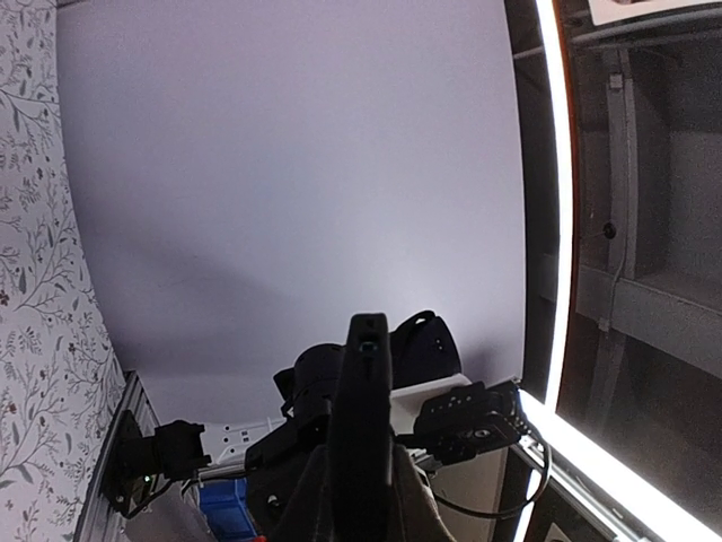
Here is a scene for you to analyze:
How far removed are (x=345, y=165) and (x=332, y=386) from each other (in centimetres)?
52.3

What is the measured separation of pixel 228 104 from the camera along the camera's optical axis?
0.603 metres

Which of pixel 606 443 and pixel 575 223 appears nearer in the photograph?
pixel 575 223

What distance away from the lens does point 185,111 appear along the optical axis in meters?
0.580

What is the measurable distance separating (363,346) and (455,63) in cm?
79.0

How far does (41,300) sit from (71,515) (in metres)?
0.262

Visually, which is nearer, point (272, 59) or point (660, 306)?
point (272, 59)

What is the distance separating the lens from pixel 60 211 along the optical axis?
1.507ft

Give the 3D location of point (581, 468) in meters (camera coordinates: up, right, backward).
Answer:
(-0.365, 0.405, -0.549)

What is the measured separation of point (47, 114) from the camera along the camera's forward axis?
0.422 meters

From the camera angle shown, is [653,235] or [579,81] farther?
[579,81]

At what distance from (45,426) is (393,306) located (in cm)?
65.6

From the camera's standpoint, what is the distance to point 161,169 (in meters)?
0.591

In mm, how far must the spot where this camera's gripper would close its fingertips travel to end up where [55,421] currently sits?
451

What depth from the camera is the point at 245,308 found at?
0.699 metres

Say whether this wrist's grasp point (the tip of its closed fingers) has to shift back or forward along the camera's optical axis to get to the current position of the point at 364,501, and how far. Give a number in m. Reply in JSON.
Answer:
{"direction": "back", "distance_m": 0.029}

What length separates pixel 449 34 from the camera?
2.278 feet

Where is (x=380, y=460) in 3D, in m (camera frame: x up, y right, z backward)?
(-0.038, 0.005, -0.069)

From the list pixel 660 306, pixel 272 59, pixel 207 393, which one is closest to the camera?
pixel 272 59

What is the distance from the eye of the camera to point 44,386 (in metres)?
0.333

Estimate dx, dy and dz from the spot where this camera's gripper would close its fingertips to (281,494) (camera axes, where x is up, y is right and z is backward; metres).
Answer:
(-0.062, -0.038, -0.073)

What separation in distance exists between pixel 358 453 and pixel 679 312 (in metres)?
2.357

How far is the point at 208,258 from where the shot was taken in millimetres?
654

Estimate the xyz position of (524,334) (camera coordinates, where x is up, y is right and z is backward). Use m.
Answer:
(-0.183, 0.444, -0.950)

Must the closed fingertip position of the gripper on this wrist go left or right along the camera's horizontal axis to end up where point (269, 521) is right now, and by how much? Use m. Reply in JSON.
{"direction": "left", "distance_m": 0.044}

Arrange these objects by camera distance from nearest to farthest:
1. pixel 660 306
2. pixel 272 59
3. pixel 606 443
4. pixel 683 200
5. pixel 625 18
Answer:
pixel 272 59 < pixel 625 18 < pixel 660 306 < pixel 683 200 < pixel 606 443

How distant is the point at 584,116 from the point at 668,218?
3.129 feet
